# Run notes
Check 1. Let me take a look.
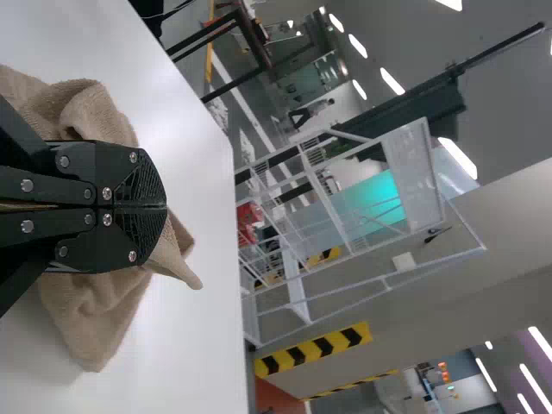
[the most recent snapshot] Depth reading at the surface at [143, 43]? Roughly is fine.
About 2 feet.
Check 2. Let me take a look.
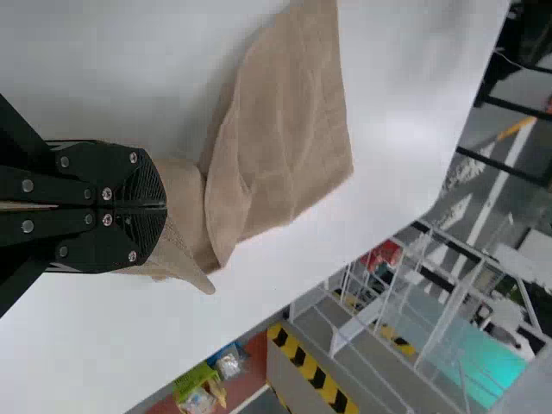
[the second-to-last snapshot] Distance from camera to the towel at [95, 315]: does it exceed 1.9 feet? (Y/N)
N
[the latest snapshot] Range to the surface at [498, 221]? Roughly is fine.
It's roughly 21 feet from the lens.
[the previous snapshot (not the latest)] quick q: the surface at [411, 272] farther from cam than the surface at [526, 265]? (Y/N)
Y
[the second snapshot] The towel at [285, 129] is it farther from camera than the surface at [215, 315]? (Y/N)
N
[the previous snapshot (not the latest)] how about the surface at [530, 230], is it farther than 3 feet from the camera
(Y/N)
Y
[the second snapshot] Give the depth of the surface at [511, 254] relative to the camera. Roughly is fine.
Depth: 27 feet.
